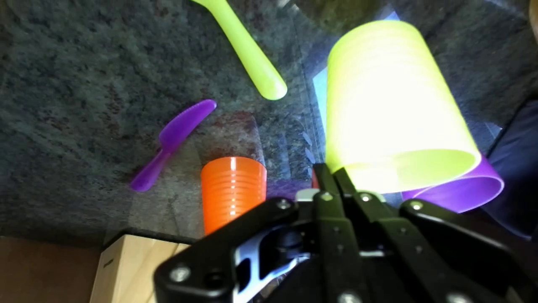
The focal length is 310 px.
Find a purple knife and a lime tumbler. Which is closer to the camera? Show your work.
Purple knife: pixel (175, 134), depth ≈ 28.9 cm
Lime tumbler: pixel (391, 97), depth ≈ 14.4 cm
Comparison: 14.4 < 28.9
Closer: lime tumbler
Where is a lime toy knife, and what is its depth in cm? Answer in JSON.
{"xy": [248, 52], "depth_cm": 21.7}
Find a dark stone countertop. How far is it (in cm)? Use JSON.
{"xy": [84, 80], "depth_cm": 23.5}
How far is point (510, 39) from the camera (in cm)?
23.2
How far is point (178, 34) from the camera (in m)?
0.209
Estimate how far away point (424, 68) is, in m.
0.155
